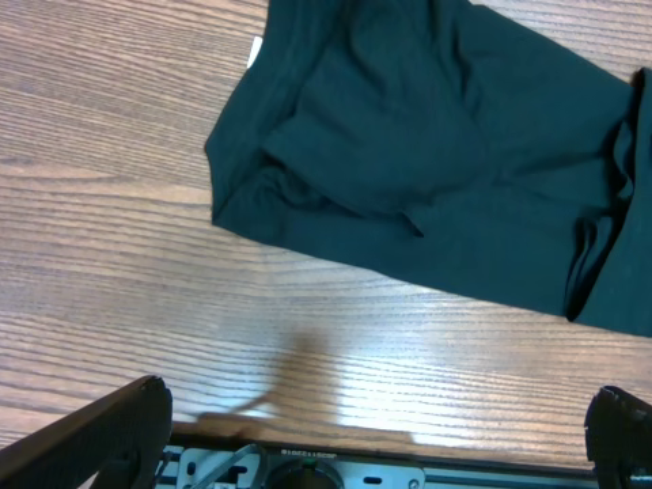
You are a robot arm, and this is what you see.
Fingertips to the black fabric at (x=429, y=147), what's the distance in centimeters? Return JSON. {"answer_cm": 30.3}
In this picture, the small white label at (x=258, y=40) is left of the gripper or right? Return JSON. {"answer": "left"}
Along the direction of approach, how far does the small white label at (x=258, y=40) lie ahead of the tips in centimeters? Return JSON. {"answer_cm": 31.3}
